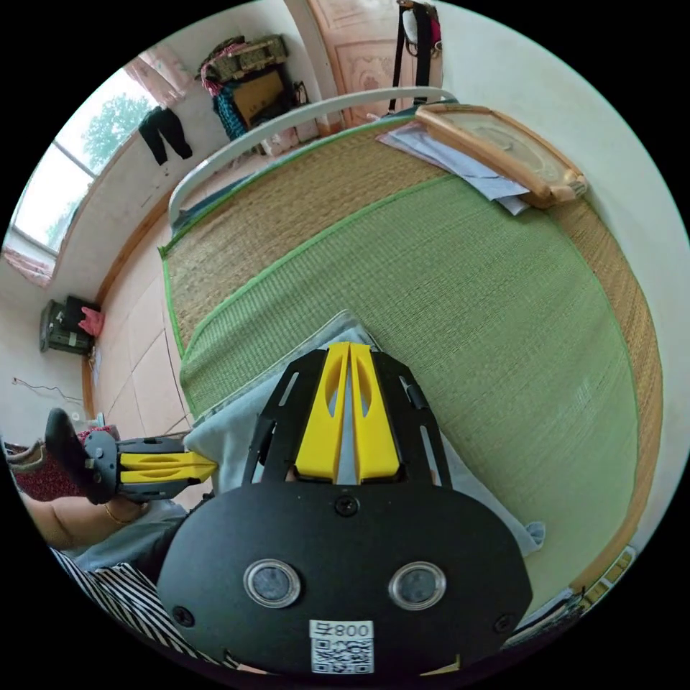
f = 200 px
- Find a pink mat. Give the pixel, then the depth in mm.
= pink mat not found
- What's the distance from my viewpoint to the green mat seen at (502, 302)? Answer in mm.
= 233
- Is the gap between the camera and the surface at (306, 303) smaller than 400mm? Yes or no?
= yes
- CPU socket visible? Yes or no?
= no
